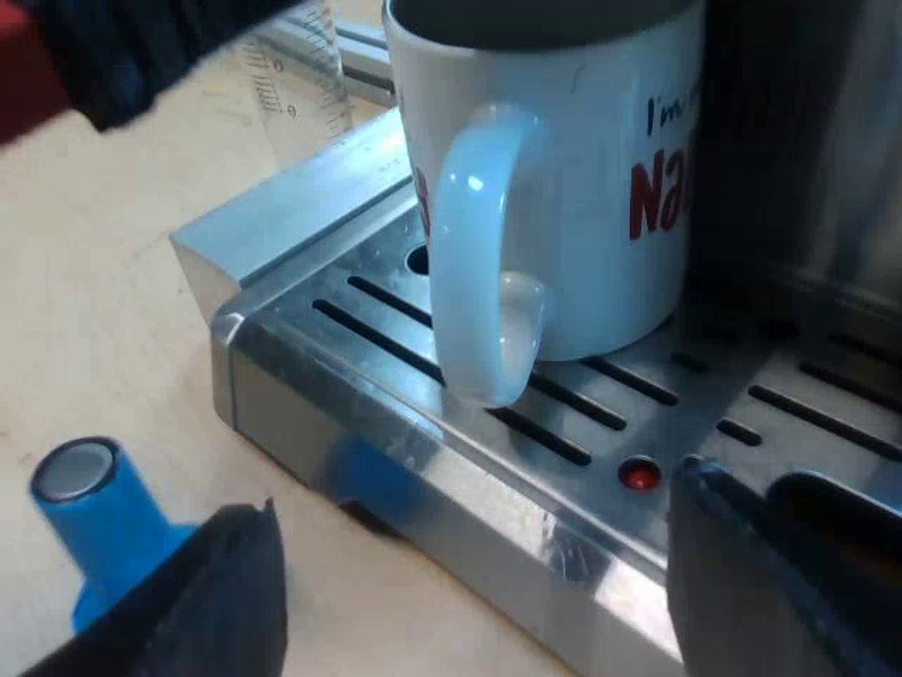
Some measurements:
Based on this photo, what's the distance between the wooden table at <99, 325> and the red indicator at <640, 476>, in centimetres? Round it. 27
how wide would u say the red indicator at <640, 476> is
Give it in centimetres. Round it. 1
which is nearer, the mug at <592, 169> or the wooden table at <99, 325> mug
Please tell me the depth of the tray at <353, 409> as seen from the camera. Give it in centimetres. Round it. 25
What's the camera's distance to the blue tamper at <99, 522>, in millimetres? 225
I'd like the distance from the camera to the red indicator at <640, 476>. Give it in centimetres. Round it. 22
